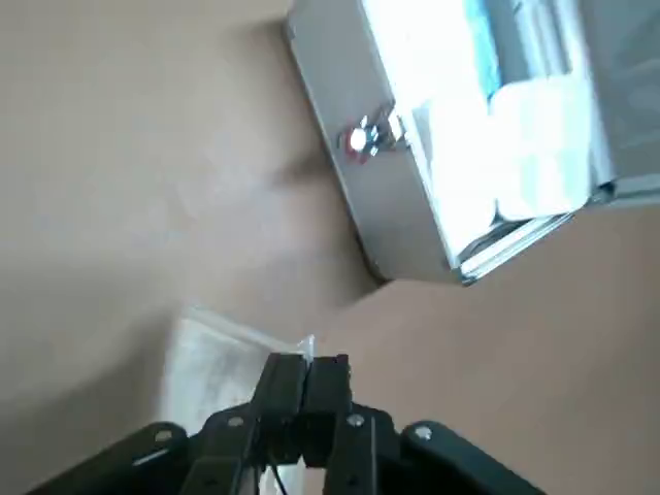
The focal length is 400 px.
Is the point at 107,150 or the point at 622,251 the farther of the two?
the point at 622,251

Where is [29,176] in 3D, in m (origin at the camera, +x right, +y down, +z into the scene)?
(-0.201, -0.050, 0.261)

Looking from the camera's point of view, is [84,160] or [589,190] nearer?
[84,160]

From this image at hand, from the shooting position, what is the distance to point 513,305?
48.7cm

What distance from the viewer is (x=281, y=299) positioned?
34.4cm

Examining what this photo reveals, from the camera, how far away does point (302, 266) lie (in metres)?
0.354

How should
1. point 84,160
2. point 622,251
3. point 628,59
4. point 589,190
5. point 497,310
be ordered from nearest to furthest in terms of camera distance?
point 84,160 < point 628,59 < point 589,190 < point 497,310 < point 622,251

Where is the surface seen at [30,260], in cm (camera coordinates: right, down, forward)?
(-20.0, 0.6, 26.1)

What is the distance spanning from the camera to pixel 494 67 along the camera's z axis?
1.090 ft

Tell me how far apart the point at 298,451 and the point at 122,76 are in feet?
0.955

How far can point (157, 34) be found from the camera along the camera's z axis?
0.299 m

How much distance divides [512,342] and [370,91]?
362 millimetres

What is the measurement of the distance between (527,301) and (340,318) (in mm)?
269

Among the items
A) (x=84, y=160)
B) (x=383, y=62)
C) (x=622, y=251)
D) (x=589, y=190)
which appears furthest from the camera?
(x=622, y=251)

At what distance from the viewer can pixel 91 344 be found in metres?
0.278

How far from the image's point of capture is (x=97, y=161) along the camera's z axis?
28.0 cm

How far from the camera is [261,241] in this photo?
1.103 ft

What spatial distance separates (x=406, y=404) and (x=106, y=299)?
0.969 ft

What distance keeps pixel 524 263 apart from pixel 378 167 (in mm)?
292

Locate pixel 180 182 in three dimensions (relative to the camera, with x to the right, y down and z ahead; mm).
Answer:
(-117, -54, 306)

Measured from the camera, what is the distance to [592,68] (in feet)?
1.084

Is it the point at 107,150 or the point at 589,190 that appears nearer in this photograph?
the point at 107,150

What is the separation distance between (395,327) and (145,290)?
0.765 ft
